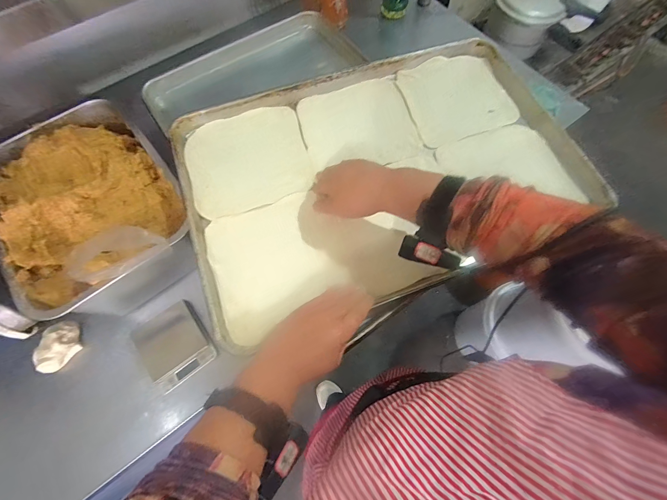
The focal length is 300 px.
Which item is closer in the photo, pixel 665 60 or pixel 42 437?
pixel 42 437

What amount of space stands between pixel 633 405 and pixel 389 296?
236 millimetres

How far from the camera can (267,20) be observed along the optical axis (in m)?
0.898

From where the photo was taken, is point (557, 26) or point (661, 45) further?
point (661, 45)

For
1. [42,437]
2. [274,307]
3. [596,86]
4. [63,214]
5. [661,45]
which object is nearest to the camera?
[274,307]

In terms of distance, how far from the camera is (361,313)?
36.0 centimetres

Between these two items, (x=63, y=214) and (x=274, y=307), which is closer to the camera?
(x=274, y=307)

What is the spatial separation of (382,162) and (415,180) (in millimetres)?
168

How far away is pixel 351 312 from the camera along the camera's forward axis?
0.355 meters

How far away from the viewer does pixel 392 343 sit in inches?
45.80

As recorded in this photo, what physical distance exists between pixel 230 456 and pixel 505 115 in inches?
24.38

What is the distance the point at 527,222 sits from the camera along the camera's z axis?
274mm

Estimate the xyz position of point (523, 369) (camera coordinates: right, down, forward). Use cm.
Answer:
(15.7, 9.8, 24.5)

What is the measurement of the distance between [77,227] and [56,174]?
10.2cm

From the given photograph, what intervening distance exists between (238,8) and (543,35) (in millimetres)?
1210

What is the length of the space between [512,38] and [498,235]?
4.803ft

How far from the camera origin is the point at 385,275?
437 mm

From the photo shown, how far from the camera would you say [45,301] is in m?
0.424

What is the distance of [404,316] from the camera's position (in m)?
1.158

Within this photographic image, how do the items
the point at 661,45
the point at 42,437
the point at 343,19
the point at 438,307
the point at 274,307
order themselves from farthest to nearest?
the point at 661,45, the point at 438,307, the point at 343,19, the point at 42,437, the point at 274,307

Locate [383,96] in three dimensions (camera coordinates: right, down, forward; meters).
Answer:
(0.089, -0.273, 0.529)

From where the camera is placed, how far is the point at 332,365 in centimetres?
32.7

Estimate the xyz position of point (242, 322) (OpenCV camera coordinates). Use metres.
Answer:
(-0.124, 0.098, 0.403)
